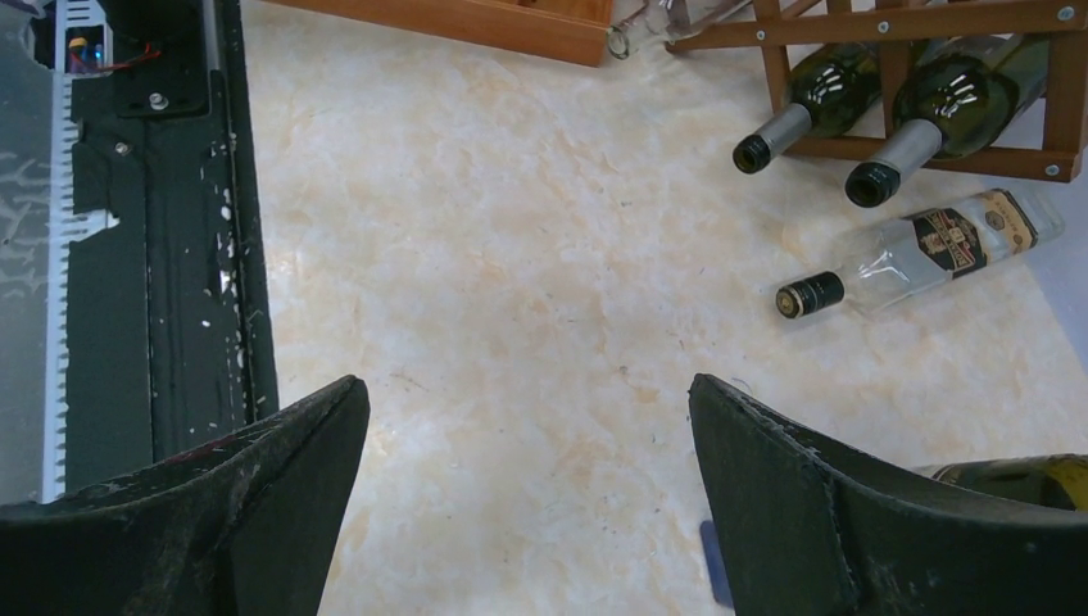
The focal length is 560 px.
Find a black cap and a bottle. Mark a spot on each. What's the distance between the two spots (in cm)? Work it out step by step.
Black cap: at (817, 291), depth ≈ 44.8 cm
Bottle: at (916, 250), depth ≈ 45.3 cm
Difference in the image plane ≈ 9.2 cm
Depth difference = 45.3 - 44.8 = 0.5 cm
Distance = √(difference in the image plane² + depth difference²) = √(9.2² + 0.5²) = 9.2 cm
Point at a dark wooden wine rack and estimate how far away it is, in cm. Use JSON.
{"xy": [1029, 159], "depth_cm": 38.6}
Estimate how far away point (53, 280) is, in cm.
40.9
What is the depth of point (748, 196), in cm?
52.7
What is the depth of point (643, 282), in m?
0.482
